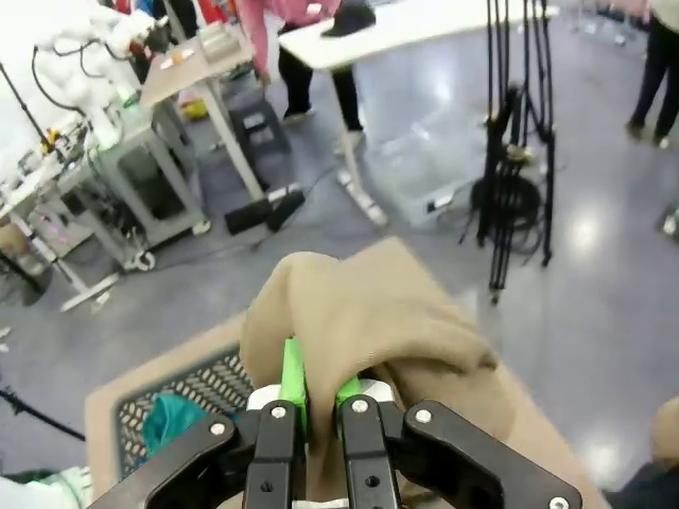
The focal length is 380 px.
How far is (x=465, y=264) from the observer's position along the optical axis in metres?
1.584

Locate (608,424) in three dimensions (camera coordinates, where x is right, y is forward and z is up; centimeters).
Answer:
(91.2, 99.9, -54.1)

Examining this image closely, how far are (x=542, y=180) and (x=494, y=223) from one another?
454mm

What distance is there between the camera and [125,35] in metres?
1.375

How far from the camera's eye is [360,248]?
179.2cm

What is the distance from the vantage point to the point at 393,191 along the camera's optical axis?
1830 mm

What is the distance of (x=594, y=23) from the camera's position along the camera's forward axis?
3.015 m

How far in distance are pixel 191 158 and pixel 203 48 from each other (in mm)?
908

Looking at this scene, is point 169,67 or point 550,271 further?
point 169,67

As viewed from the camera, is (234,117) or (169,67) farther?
(234,117)

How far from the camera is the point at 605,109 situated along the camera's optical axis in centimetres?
208.3

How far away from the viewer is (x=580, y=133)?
1.970 meters

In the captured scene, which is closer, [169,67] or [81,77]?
[81,77]

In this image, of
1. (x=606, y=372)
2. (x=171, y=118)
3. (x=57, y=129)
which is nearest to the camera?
(x=606, y=372)

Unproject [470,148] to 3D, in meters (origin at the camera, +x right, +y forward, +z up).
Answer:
(0.737, 2.023, 0.655)

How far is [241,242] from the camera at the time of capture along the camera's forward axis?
2.021m

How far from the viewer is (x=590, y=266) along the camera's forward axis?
4.597ft

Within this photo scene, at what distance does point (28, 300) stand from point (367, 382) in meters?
3.046

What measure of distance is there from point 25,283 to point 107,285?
92.4 cm

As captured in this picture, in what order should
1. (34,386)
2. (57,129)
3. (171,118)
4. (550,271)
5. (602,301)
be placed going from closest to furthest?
(602,301) < (550,271) < (34,386) < (57,129) < (171,118)

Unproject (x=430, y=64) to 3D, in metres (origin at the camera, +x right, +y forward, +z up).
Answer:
(0.799, 3.021, 1.775)

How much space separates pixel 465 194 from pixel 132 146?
1662 mm

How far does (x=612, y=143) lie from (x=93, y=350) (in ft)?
10.643
